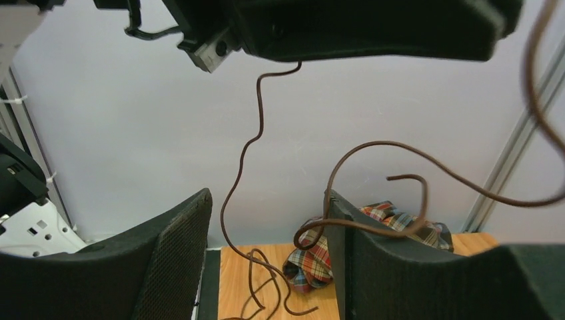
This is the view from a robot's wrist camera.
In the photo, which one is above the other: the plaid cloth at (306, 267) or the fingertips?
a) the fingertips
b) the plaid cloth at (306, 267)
a

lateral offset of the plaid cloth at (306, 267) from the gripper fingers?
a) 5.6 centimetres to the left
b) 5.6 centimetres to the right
b

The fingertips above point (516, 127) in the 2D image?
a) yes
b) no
b

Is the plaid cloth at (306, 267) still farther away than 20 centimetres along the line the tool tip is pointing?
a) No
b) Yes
a

